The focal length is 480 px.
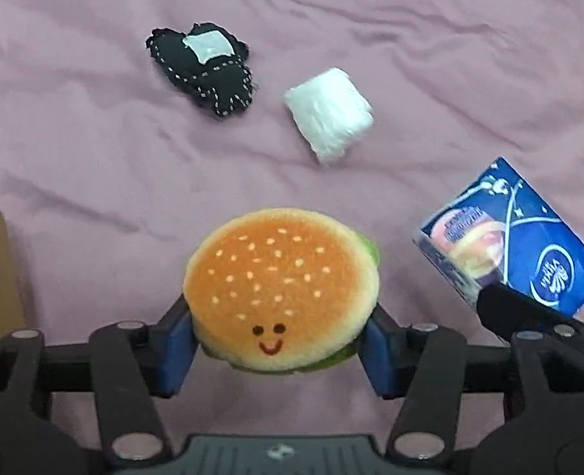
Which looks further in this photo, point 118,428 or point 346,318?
point 346,318

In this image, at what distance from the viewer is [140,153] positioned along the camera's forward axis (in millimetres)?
248

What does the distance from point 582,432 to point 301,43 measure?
0.283m

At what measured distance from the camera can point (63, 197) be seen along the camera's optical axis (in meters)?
0.232

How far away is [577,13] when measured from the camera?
1.226 feet

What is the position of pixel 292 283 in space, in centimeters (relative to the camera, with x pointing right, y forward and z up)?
(0.0, 12.5, -1.2)

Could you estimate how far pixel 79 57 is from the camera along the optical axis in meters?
0.255

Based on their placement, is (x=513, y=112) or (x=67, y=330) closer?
(x=67, y=330)

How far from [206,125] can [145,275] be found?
3.57 inches

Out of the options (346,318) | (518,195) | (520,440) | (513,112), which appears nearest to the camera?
(520,440)

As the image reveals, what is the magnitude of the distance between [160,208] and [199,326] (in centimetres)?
13.0

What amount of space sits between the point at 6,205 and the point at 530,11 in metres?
0.435

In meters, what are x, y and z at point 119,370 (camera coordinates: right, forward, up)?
(-0.032, 0.083, -0.025)

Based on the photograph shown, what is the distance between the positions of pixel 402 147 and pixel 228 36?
0.125 metres

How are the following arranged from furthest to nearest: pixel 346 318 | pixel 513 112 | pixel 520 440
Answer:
1. pixel 513 112
2. pixel 346 318
3. pixel 520 440

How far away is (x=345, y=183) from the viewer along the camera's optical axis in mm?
271

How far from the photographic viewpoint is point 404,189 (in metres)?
0.276

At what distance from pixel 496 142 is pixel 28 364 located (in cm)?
30.7

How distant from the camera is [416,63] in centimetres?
31.1

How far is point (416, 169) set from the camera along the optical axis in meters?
0.283

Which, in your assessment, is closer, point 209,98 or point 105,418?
point 105,418

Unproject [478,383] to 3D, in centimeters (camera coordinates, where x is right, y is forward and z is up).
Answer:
(4.0, 9.4, -3.2)

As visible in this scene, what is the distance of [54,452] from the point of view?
5.7 centimetres
